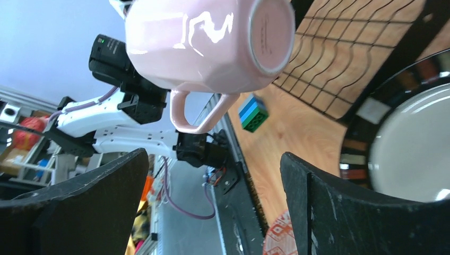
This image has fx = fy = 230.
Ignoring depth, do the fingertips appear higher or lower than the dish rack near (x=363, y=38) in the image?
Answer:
In the image, the fingertips appear lower than the dish rack near (x=363, y=38).
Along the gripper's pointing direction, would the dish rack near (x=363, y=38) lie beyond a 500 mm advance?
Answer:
No.
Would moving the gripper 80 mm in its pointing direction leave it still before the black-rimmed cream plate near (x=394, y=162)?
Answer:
No.
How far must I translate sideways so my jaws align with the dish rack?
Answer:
I'd say 248 mm to the right.
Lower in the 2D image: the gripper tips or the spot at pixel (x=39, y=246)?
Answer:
The spot at pixel (x=39, y=246) is lower in the 2D image.
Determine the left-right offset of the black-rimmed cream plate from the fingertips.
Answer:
195 mm to the right to line up with the black-rimmed cream plate.
